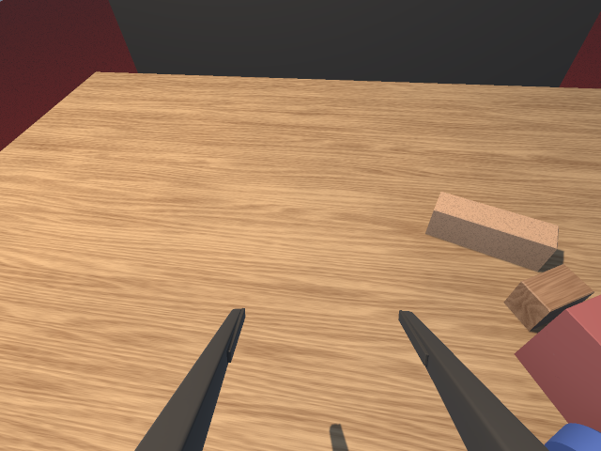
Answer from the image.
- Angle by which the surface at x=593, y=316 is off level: 0 degrees
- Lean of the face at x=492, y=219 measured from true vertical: 90 degrees
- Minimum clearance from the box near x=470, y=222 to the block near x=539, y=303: 12 mm
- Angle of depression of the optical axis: 49 degrees
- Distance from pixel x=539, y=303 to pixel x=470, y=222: 74 mm
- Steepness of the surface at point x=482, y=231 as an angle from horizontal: 90 degrees
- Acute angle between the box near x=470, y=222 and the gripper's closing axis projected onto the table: 28 degrees
